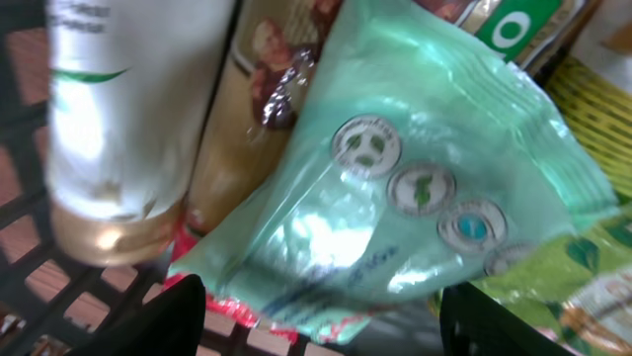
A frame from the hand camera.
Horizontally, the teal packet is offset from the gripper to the right.
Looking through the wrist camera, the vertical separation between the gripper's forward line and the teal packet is 4 centimetres up.
